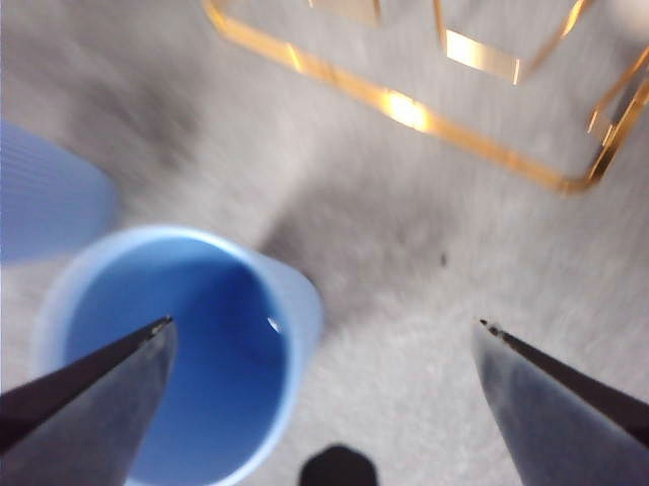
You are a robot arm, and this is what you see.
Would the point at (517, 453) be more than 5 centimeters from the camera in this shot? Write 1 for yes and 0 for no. 1
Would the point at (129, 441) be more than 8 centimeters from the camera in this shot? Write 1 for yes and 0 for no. 1
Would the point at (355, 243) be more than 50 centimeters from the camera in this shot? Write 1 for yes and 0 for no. 0
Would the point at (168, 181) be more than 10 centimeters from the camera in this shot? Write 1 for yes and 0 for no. 1
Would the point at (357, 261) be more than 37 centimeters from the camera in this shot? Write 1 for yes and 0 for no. 0
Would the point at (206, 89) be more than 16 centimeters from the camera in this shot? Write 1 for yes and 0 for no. 1
